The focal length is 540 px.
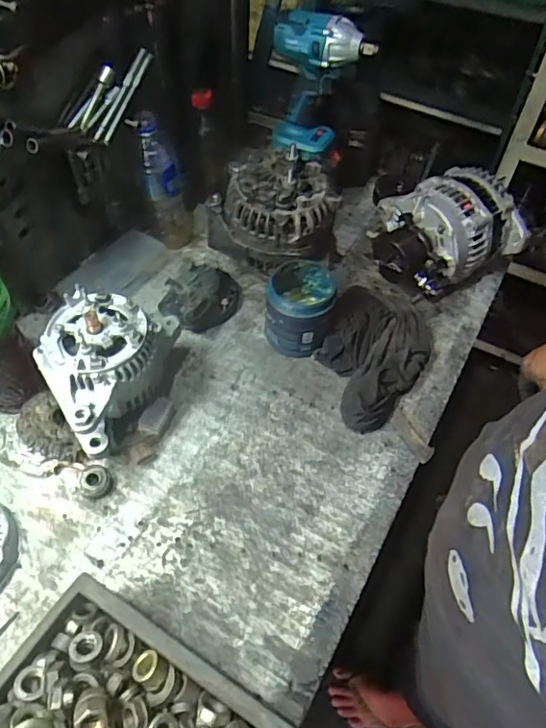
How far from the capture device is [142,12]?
0.69m

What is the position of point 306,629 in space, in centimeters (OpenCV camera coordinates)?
(3.4, 27.1, 54.8)

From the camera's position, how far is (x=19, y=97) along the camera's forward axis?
618mm

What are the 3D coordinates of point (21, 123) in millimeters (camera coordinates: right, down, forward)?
(-282, -270, 603)

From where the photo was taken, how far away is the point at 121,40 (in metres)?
0.71

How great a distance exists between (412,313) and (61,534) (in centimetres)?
55.1

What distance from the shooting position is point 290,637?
54.3 cm

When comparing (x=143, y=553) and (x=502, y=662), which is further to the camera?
(x=143, y=553)

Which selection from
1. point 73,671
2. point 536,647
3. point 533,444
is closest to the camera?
point 536,647

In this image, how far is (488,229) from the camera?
2.408 ft

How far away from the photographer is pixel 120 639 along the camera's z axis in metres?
0.47

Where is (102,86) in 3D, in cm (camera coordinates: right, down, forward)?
(-20.9, -34.0, 65.8)

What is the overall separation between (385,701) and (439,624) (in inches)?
35.18

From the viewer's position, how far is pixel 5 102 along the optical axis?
0.59 meters

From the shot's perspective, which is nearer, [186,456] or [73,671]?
[73,671]

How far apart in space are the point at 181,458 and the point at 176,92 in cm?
63.6

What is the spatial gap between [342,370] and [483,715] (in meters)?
0.40

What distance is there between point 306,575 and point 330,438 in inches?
6.71

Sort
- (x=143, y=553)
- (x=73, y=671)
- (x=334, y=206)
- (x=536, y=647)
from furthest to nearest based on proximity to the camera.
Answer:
(x=334, y=206)
(x=143, y=553)
(x=73, y=671)
(x=536, y=647)

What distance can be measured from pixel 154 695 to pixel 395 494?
1.088ft

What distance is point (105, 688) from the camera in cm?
43.7

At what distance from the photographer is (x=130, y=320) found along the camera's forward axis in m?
0.61

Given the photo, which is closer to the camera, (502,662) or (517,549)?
(517,549)
